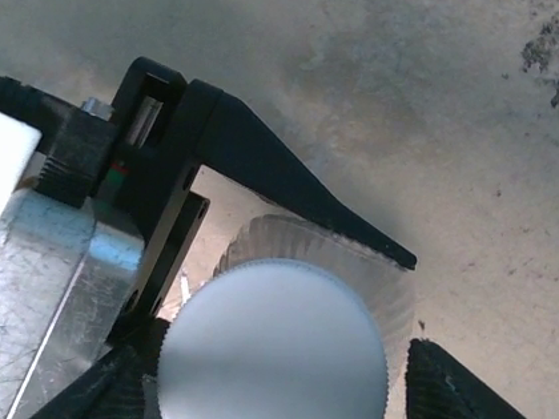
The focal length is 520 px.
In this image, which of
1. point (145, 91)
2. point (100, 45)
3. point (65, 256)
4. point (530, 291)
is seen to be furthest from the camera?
point (100, 45)

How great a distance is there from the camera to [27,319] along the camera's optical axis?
81 mm

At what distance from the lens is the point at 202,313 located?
0.091 metres

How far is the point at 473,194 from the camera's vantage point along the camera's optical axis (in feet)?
0.939

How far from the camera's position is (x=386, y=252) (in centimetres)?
16.1

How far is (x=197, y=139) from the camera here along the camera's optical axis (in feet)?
0.467

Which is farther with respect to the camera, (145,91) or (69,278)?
(145,91)

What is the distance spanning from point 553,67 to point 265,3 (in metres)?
0.165

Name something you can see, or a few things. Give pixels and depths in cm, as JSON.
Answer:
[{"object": "small round white plastic cap", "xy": [273, 379], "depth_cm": 9.0}]

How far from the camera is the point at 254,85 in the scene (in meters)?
0.302

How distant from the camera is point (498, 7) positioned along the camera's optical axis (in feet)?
0.953

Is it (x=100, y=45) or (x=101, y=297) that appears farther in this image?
(x=100, y=45)

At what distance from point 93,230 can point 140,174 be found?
59 millimetres

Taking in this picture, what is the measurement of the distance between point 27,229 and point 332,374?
2.17 inches

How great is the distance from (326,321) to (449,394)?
24 mm

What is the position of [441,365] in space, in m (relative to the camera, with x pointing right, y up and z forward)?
(0.025, -0.024, 0.081)

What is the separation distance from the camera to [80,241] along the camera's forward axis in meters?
0.083

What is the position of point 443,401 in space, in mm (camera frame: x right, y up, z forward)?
(23, -27, 76)
